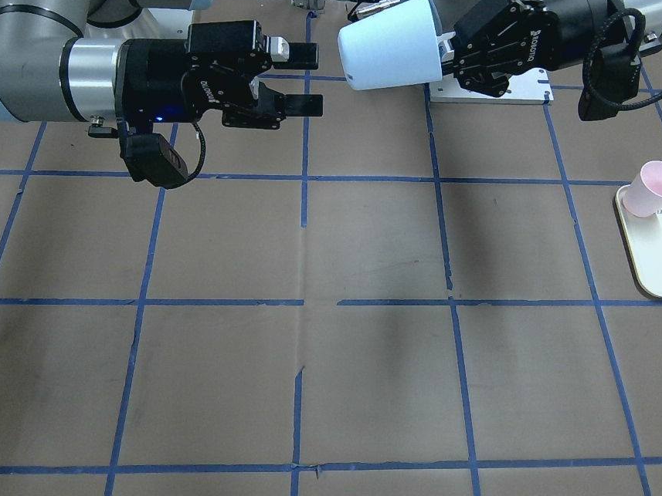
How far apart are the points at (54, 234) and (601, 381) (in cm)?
90.1
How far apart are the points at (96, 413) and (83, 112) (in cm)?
47.3
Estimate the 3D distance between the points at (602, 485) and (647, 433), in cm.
10.7
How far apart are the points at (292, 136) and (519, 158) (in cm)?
43.0
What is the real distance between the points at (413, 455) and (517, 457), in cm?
14.5
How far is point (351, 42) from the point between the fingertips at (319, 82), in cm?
4.7
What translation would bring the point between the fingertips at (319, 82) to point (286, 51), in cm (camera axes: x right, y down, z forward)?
-2.4, -1.1, -5.4
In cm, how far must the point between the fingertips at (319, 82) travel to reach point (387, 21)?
8.1
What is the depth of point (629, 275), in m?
0.901
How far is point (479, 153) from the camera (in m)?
1.019
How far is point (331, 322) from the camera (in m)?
0.834
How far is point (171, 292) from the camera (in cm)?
84.9
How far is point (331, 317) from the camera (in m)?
0.837
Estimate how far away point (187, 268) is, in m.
0.870
